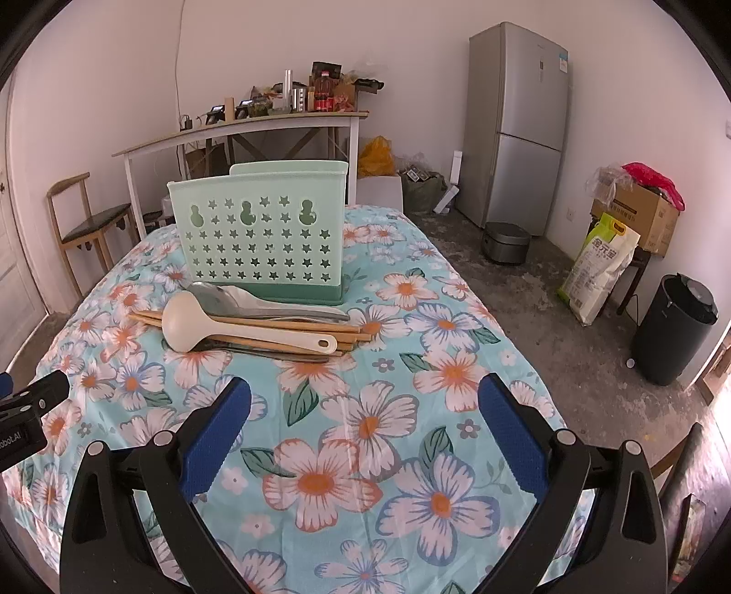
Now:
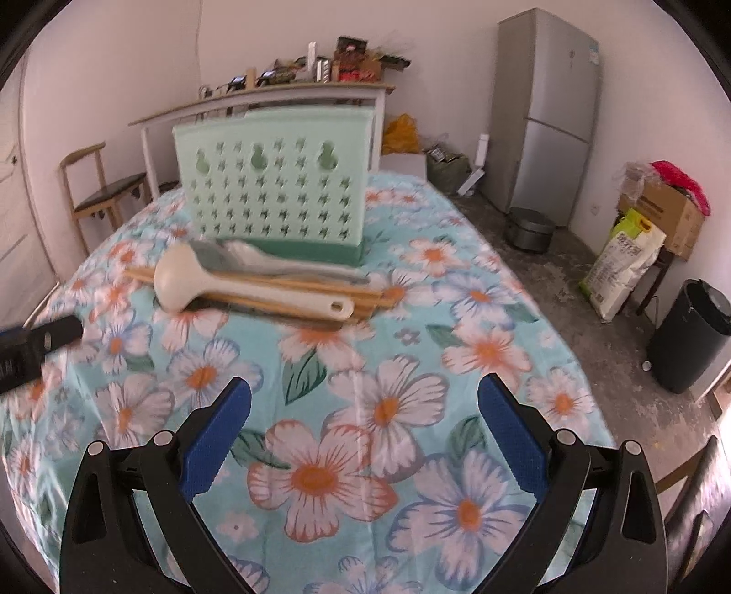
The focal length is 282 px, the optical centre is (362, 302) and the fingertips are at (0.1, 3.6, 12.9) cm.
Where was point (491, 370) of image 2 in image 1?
[456, 388]
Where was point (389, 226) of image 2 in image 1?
[365, 263]
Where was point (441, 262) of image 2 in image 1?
[413, 295]
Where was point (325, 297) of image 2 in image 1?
[312, 335]
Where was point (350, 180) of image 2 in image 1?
[328, 232]
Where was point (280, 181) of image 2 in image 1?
[267, 233]
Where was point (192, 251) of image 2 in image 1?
[194, 298]
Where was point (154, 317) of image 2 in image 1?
[166, 358]
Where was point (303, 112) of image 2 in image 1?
[284, 173]
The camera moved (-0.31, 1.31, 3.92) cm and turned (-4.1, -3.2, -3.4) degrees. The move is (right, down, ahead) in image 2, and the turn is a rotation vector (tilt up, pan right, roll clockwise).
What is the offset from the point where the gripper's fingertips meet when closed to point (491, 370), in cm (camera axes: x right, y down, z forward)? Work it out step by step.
Match in image 1: (456, 388)
Lens distortion: too large to triangulate
Depth by eye ~ 17.3 cm
Right of the camera ~ 8.8 cm
Down from the camera ~ 4.6 cm
From the fingertips = (right, down, depth) - fingertips = (8.8, 4.6, 17.3) - (0.1, 3.6, 12.9) = (8.7, 1.0, 4.4) cm
Would the fingertips close on that exact spot? no
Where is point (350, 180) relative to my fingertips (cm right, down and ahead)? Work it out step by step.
Match in image 1: (328, 232)
Lens distortion: too large to triangulate
Depth by eye ~ 21.4 cm
Right of the camera ~ -1.0 cm
Down from the camera ~ -9.9 cm
From the fingertips = (right, down, depth) - fingertips = (-1.0, -9.9, 21.4) - (0.1, 3.6, 12.9) = (-1.1, -13.5, 8.5) cm
Would the fingertips close on that exact spot? no
